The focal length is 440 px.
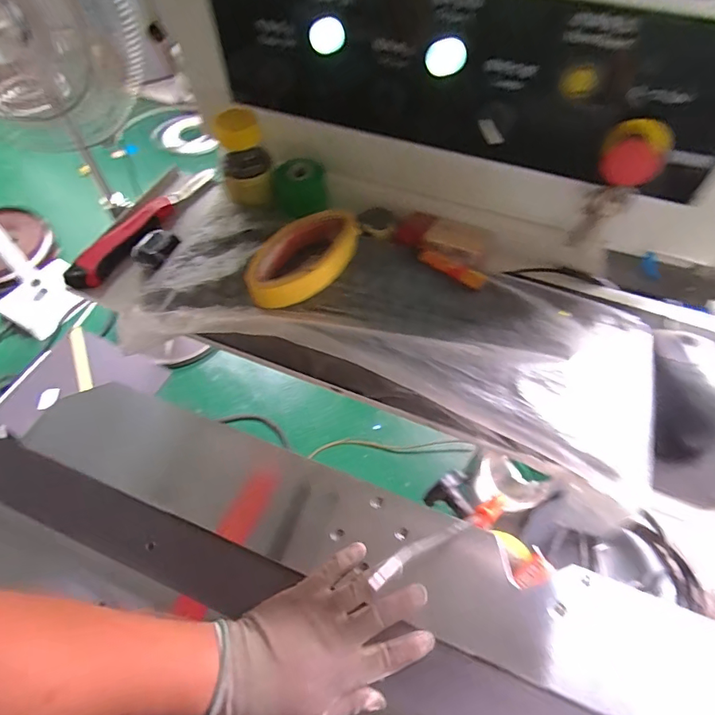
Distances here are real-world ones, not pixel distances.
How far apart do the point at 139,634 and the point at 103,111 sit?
1.01 metres

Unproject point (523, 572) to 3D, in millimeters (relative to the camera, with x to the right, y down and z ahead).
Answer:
(183, 237, 489)

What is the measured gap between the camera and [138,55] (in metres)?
2.13

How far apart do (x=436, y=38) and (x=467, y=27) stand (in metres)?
0.03

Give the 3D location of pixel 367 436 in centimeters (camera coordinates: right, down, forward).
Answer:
(3.4, 26.9, 150.1)

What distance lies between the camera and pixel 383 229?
473mm

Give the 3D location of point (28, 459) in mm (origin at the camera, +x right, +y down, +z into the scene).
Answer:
(-366, 114, 495)

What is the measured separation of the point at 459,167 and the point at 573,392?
268mm

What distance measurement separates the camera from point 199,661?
35.1 centimetres

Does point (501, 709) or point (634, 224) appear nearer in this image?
point (501, 709)

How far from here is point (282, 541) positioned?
1.694 feet

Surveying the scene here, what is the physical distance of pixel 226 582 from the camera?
1.434 ft

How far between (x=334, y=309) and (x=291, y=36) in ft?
0.88

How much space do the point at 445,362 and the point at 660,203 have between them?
26.3 cm

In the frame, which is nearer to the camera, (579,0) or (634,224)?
(579,0)

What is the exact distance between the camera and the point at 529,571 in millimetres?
486

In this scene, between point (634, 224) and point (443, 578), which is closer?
point (634, 224)

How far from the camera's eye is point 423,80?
0.42 m

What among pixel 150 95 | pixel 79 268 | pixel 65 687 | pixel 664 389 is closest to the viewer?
pixel 65 687

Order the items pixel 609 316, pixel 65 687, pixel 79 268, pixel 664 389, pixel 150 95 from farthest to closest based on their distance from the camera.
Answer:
pixel 150 95
pixel 79 268
pixel 609 316
pixel 664 389
pixel 65 687

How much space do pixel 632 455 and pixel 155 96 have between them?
257.4cm

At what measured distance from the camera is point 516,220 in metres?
0.48

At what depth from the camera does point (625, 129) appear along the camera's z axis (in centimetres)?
36.6
